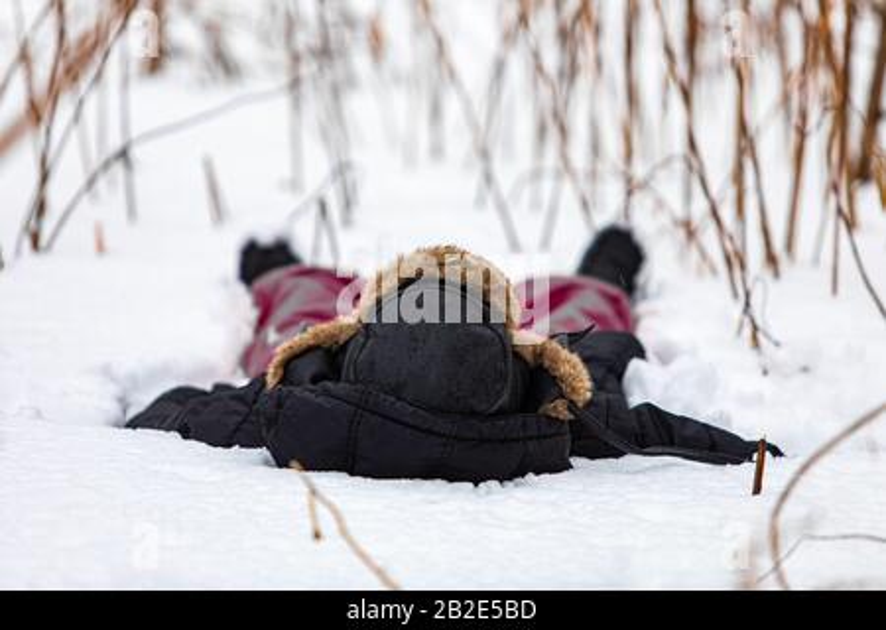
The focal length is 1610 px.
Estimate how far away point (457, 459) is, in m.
1.860
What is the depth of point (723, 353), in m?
2.314
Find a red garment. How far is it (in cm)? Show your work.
Position in the image: (341, 296)
Edges: (258, 308), (629, 304)
Span in the image = √((629 − 258)² + (308 − 304)²) = 371 px
Physical span ≈ 59.9 cm
Distance = focal length × physical span ÷ span in the image = 1610 × 59.9 ÷ 371 = 259.9 cm
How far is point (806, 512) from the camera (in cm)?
176.1
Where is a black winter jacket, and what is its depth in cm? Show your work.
Position in the image: (430, 434)
Edges: (128, 422), (778, 451)
Span in the image = √((778 − 128)² + (451 − 422)²) = 651 px
Physical span ≈ 76.6 cm
Distance = focal length × physical span ÷ span in the image = 1610 × 76.6 ÷ 651 = 189.4 cm
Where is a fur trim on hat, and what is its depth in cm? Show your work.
Position in the image: (467, 276)
Edges: (278, 347), (585, 367)
Span in the image = √((585 − 278)² + (367 − 347)²) = 308 px
Physical span ≈ 37.1 cm
Distance = focal length × physical span ÷ span in the image = 1610 × 37.1 ÷ 308 = 193.9 cm
